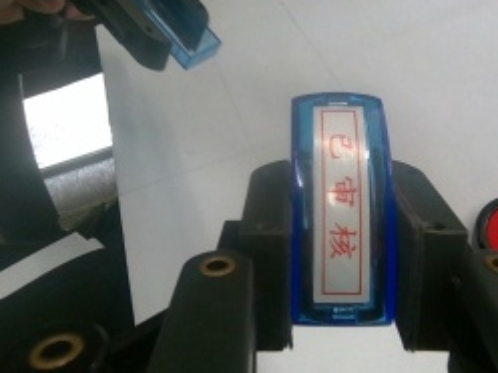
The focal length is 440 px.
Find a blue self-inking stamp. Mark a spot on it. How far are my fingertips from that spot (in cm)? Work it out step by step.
Where the fingertips would meet: at (328, 197), depth ≈ 11.2 cm
Blue self-inking stamp: at (344, 199), depth ≈ 9.0 cm
Forward = object depth - fingertip depth = 9.0 - 11.2 = -2.2 cm
Right of the fingertips ≈ 0.1 cm
Down from the fingertips ≈ -0.1 cm
Straight-line distance = √(forward² + right² + down²) = √((-2.2)² + 0.1² + (-0.1)²) = 2.2 cm
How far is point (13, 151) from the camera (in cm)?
42.4
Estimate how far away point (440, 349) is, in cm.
8.0
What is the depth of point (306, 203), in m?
0.091
